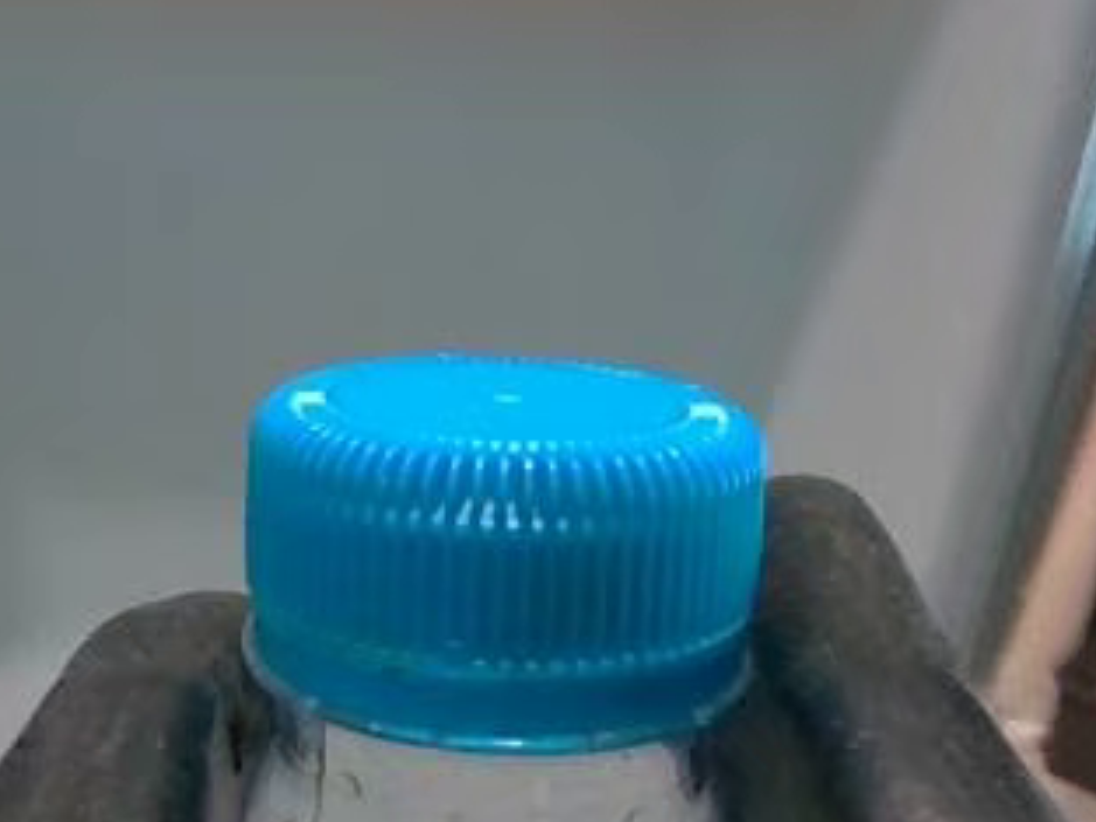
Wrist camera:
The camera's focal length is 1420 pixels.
(1) Is the blue cap's width bigger than 1.9in? Write 1 for yes and 0 for no.
Solution: 0
